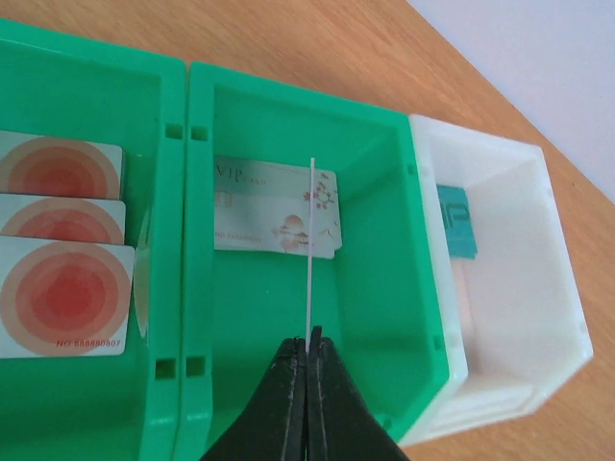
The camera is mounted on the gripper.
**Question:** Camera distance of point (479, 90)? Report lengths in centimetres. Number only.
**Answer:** 38.7

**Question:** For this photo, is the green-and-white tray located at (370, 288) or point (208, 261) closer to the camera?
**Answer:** point (208, 261)

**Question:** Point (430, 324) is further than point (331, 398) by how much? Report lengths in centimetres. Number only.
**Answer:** 11.5

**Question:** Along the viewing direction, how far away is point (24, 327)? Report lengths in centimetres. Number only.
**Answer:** 16.8

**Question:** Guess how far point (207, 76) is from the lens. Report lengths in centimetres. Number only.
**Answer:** 15.9

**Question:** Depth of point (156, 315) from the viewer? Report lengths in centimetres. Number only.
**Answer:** 12.7

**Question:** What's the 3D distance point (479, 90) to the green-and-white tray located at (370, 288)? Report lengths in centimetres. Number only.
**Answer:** 28.4

